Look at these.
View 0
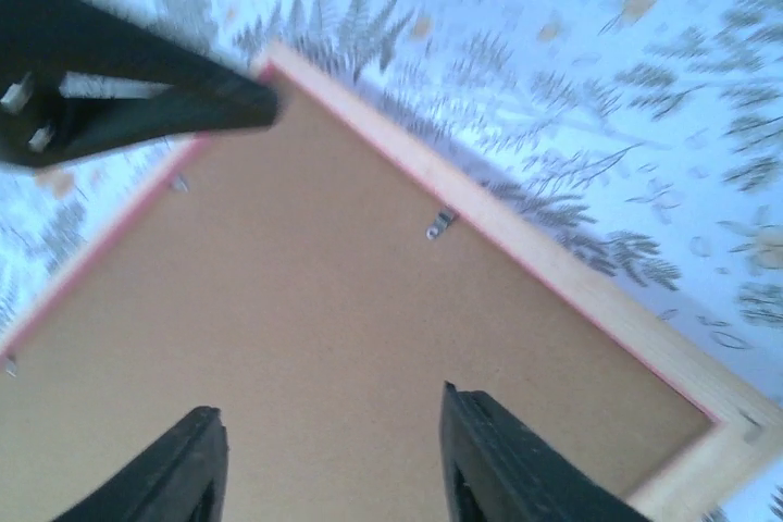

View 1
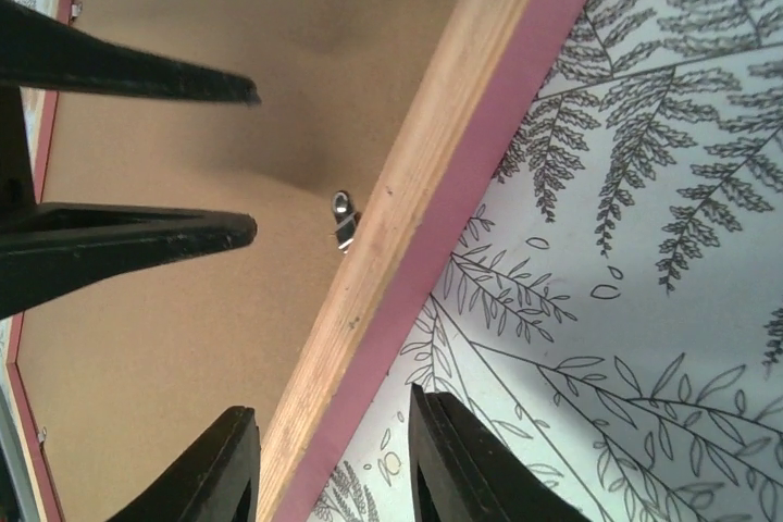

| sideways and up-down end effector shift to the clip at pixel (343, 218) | Right 0.002m and up 0.027m |
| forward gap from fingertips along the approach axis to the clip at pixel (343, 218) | 0.054m |
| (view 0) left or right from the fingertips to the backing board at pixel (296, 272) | Left |
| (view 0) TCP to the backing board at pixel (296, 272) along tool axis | 0.163m |
